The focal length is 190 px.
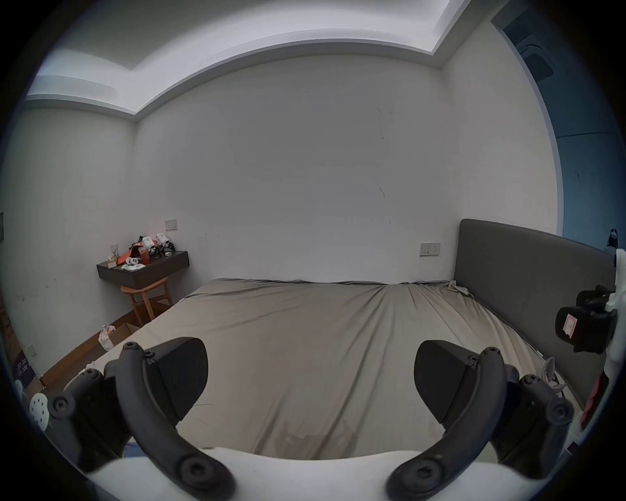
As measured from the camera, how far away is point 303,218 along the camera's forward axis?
4.123 ft

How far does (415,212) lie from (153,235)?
2.365 metres

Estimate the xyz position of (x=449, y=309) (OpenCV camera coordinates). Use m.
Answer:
(0.784, 0.332, 0.846)

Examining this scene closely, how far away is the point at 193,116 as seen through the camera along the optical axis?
112.7 centimetres

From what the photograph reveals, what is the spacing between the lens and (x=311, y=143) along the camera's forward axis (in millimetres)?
1130

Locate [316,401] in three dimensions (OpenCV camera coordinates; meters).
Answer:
(0.009, 0.445, 0.433)

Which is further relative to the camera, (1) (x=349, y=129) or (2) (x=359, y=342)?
(1) (x=349, y=129)

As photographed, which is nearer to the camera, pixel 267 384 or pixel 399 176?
pixel 267 384

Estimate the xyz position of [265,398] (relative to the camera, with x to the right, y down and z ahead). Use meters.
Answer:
(-0.145, 0.448, 0.437)

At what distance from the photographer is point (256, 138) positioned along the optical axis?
45.29 inches

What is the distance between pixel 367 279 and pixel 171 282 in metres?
1.877

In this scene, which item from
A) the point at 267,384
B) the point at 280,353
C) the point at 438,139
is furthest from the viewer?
the point at 438,139

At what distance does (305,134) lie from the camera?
111.9cm

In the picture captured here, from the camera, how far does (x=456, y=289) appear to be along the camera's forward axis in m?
1.043

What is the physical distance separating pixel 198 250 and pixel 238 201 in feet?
1.929

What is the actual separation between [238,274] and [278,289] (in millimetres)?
417

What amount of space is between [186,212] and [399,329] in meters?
1.751

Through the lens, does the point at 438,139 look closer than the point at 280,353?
No

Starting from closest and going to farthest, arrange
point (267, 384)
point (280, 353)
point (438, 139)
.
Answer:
point (267, 384), point (280, 353), point (438, 139)

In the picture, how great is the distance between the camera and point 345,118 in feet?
3.486

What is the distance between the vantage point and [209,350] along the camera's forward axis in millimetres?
618

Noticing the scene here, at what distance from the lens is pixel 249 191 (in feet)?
4.095

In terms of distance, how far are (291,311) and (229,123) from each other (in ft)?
4.733
